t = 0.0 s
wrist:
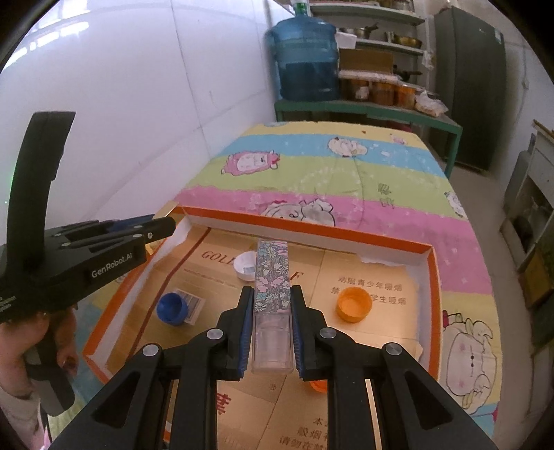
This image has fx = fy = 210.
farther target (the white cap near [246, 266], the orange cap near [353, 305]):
white cap
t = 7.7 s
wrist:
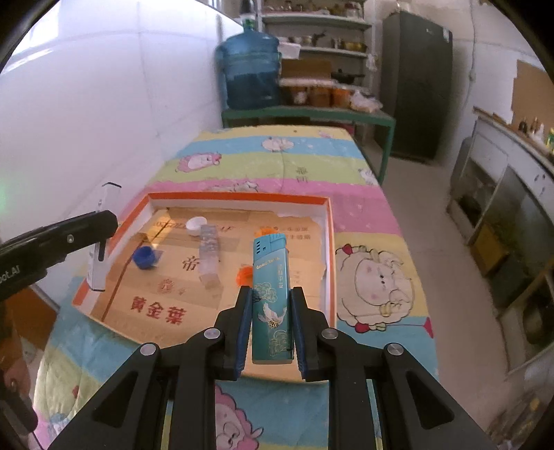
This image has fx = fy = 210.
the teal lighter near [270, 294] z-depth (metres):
0.117
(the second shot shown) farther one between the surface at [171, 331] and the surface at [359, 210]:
surface at [359, 210]
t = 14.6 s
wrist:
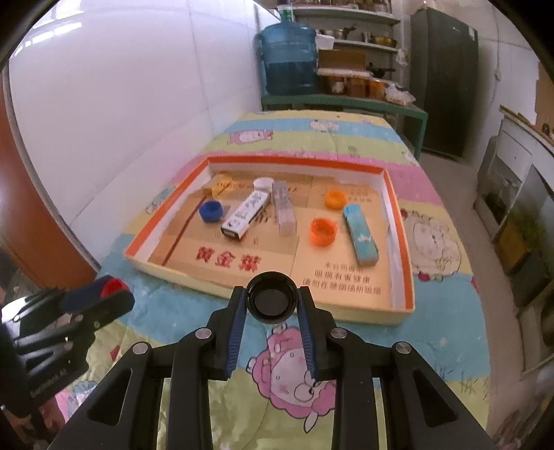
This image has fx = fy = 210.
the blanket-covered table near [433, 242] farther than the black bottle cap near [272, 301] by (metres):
0.097
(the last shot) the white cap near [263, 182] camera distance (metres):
0.301
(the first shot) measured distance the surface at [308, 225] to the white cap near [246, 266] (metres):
0.074
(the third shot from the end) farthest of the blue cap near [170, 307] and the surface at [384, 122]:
surface at [384, 122]
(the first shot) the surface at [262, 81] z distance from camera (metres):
0.624
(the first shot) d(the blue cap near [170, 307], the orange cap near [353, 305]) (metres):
0.167
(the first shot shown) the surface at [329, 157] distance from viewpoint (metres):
0.374
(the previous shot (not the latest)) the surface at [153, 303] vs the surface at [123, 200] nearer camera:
surface at [153, 303]
